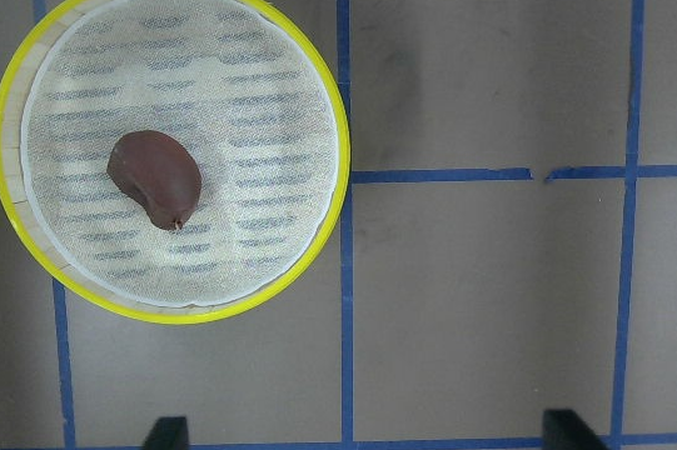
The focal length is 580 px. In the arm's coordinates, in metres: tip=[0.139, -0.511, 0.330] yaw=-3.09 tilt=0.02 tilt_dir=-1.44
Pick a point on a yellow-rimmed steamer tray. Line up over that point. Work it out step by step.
Yellow-rimmed steamer tray: pixel (178, 54)
Going straight down, the gripper lands at: (334, 252)
Error right in the picture ~ -0.104 m
Error up in the picture ~ 0.149 m
Picture right, in the arm's axes = (cos(yaw), sin(yaw)) = (cos(-3.09), sin(-3.09)) = (-0.999, -0.052)
Picture up, in the arm's axes = (-sin(yaw), cos(yaw)) = (0.052, -0.999)
Move = error right * picture right + error up * picture up = -0.104 * (-0.999, -0.052) + 0.149 * (0.052, -0.999) = (0.112, -0.143) m
New position = tip + move = (0.139, -0.511) + (0.112, -0.143) = (0.251, -0.654) m
Length of the move = sqrt(0.112**2 + (-0.143)**2) = 0.182 m
Lined up before moving (within 0.02 m)? 0.182 >= 0.02, so no
